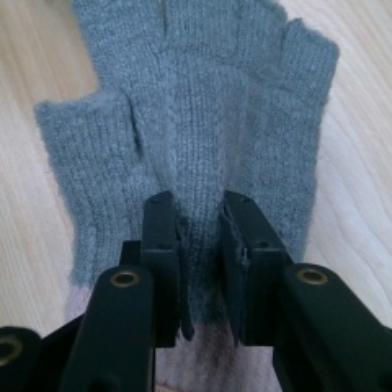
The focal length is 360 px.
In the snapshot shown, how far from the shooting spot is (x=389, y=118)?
212 millimetres

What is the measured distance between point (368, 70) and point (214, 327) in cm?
18.5

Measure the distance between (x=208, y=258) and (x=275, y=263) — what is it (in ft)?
0.09

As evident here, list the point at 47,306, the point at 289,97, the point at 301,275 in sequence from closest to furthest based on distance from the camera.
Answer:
the point at 301,275 < the point at 289,97 < the point at 47,306

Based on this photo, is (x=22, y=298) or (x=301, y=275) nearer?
(x=301, y=275)

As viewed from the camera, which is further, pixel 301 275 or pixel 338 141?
pixel 338 141

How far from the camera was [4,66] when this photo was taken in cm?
21.2

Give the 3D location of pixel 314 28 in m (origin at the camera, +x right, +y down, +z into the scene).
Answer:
(0.070, -0.100, 0.217)

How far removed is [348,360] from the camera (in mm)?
51

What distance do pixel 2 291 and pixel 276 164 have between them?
0.17 metres

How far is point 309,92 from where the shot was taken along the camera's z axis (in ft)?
0.46

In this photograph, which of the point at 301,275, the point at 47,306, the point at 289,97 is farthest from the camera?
the point at 47,306

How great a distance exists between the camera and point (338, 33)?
0.22 m

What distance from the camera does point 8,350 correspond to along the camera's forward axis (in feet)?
0.17

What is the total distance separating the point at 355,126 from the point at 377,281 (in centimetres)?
8.8

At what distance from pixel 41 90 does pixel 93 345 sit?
19.8 centimetres

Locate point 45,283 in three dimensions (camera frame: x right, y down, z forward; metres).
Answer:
(-0.088, 0.051, 0.199)

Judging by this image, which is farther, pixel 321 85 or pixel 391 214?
pixel 391 214

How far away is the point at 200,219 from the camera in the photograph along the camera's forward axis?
3.79 inches

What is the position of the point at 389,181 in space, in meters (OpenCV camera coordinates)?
(0.108, -0.008, 0.209)

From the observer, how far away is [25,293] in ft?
0.65

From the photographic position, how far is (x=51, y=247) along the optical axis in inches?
7.92
